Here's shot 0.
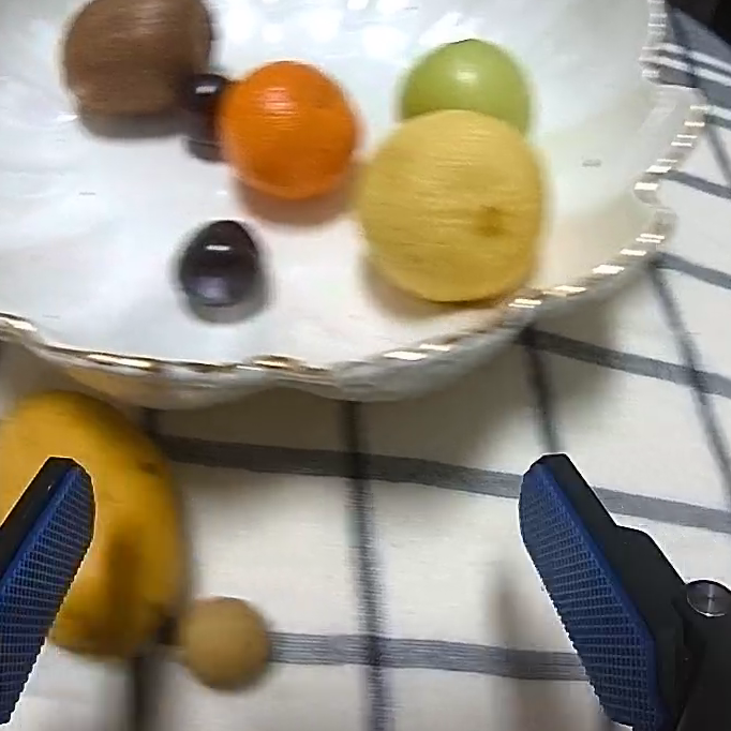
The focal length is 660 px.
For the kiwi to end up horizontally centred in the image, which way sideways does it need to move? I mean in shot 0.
right
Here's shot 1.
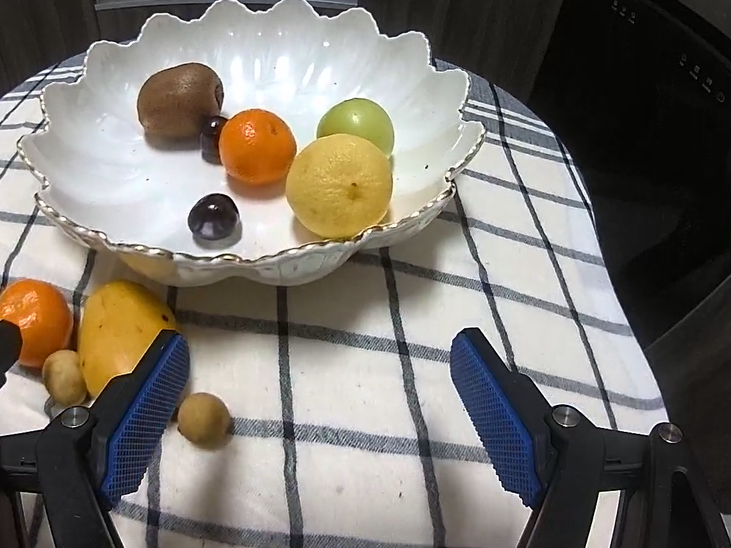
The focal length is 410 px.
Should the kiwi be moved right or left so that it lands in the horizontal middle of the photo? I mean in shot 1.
right
